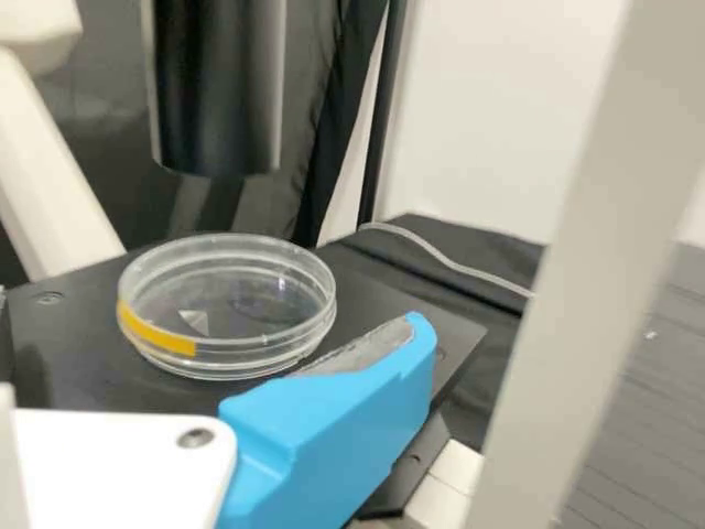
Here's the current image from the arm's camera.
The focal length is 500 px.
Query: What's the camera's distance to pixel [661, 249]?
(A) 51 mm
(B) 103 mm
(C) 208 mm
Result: (B) 103 mm
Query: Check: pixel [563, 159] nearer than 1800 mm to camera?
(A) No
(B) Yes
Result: (B) Yes
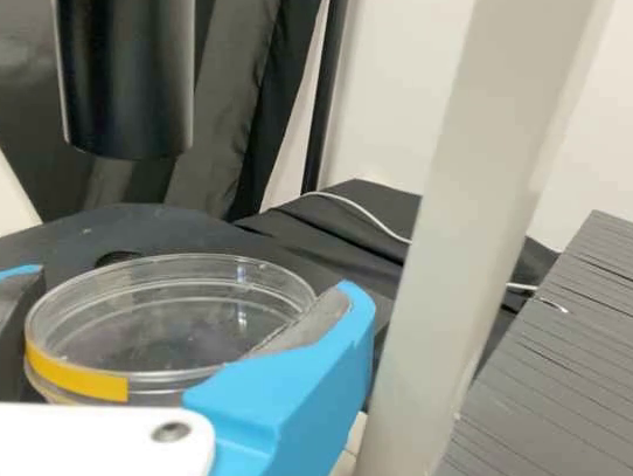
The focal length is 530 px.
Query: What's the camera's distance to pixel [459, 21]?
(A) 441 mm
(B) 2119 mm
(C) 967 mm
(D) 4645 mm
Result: (C) 967 mm
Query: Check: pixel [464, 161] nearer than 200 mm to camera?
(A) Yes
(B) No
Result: (A) Yes
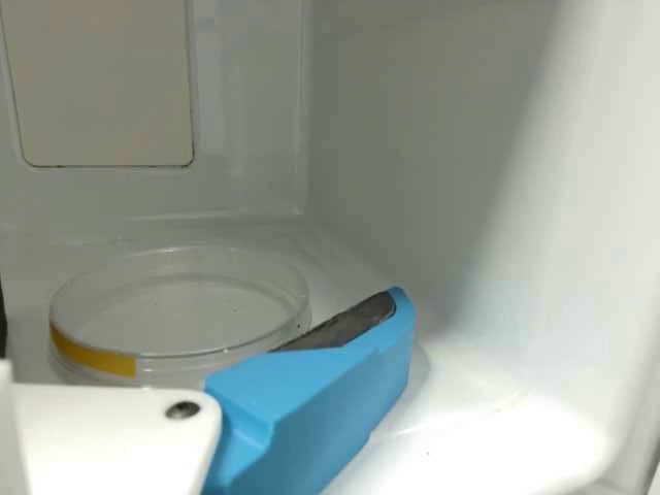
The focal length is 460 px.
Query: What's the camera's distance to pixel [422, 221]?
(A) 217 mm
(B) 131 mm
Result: (A) 217 mm
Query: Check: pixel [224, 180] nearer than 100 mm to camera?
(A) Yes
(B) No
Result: (B) No
